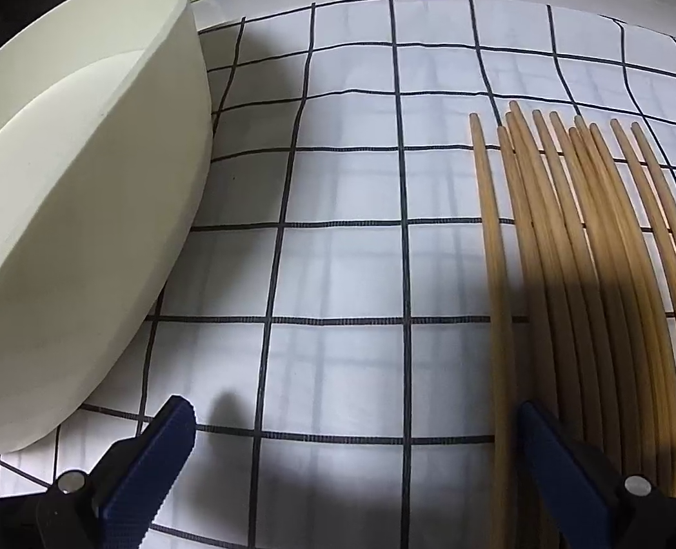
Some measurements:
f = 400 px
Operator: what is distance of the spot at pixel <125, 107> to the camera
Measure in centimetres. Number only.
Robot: 8.5
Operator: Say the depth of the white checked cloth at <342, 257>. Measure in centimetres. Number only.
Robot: 14.4
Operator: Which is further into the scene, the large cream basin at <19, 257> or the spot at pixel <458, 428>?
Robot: spot at pixel <458, 428>
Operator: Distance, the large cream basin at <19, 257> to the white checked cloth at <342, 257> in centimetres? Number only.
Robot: 10.6
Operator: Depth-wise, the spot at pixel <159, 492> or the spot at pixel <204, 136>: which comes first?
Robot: spot at pixel <159, 492>
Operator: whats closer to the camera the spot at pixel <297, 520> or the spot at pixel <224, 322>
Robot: spot at pixel <297, 520>
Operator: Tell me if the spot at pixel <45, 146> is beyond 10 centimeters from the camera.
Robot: yes
